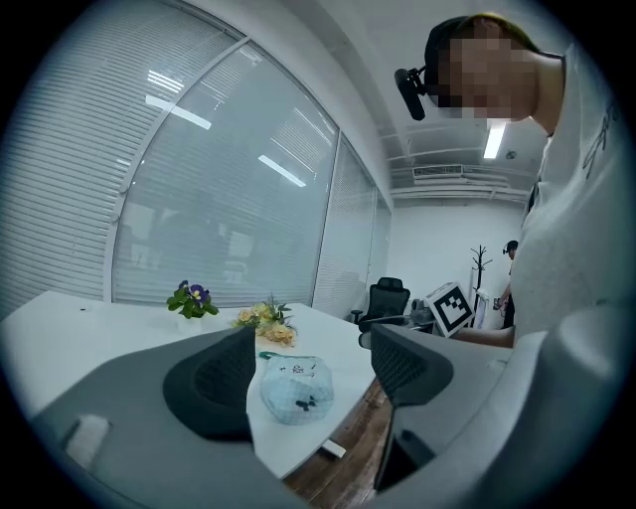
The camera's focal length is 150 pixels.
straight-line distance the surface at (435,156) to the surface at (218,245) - 136.3 inches
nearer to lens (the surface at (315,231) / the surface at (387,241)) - The surface at (315,231)
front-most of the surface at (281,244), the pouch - The pouch
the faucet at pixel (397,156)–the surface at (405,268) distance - No faucet in view
